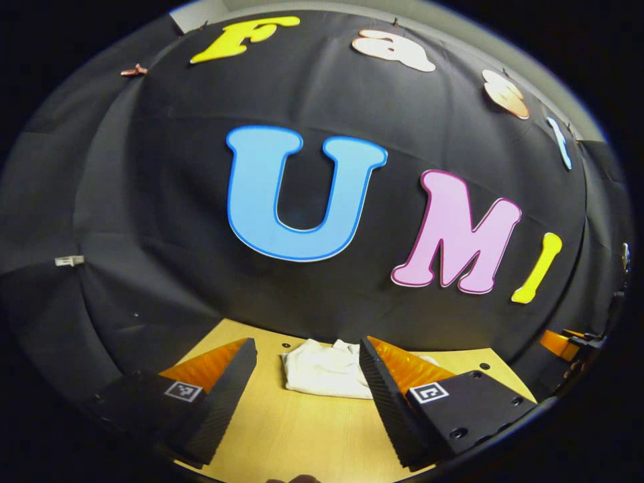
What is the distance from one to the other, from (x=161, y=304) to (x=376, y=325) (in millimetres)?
667

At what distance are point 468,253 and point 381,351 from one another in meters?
0.47

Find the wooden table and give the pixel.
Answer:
(296, 429)

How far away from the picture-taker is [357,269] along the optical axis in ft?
1.58

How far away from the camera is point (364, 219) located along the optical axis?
1.451ft

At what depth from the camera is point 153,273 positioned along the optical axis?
19.64 inches

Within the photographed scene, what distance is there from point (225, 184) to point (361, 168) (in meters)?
0.29

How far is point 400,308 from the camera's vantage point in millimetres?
516

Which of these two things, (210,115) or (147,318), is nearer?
(210,115)

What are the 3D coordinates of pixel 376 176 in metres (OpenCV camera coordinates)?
(0.114, -0.153, 0.414)

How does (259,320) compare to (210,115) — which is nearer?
(210,115)

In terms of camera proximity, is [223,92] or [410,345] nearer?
[223,92]

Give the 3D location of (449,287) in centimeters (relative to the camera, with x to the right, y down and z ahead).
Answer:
(33.7, 13.4, 48.4)

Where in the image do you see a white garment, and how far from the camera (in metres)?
(323, 369), 0.484 metres

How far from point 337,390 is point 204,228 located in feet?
1.84

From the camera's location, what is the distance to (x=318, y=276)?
0.49 metres

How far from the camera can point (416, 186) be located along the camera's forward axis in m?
0.42

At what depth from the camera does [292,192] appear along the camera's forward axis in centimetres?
42.7

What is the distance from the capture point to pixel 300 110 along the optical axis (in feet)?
1.25
